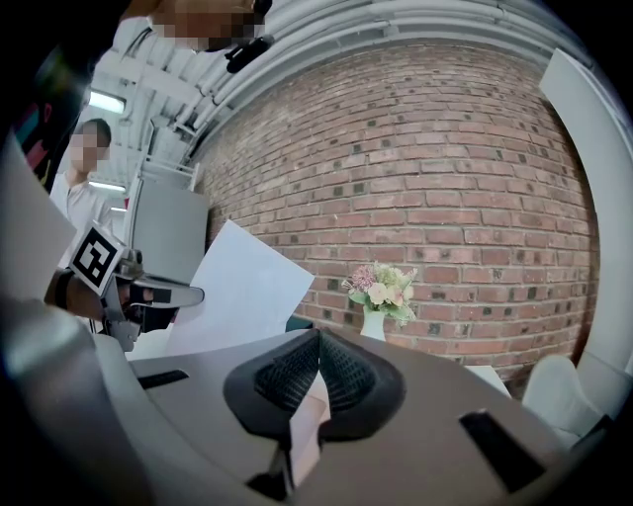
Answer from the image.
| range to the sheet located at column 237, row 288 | 22.7 cm |
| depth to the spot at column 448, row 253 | 38.1 cm |
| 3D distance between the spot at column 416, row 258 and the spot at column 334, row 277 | 29.4 cm |
